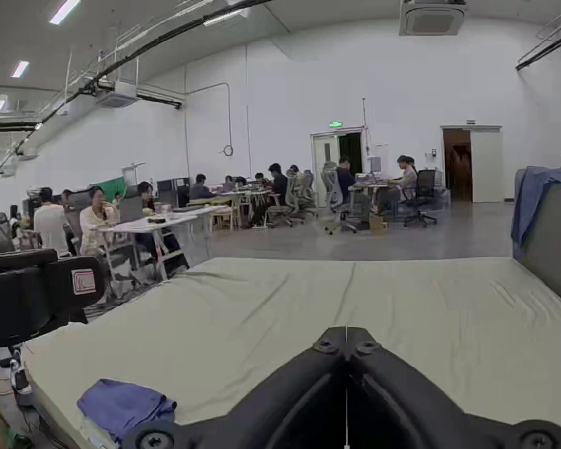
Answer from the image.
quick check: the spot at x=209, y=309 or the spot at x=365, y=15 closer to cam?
the spot at x=209, y=309

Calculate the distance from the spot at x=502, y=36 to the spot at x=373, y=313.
about 8.55 metres

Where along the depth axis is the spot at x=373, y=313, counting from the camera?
about 0.96 metres

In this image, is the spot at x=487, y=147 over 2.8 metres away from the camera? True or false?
true

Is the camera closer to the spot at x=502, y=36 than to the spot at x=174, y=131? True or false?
true

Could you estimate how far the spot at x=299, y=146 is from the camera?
about 7.63 metres

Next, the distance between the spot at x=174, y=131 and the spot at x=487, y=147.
about 10.00 metres

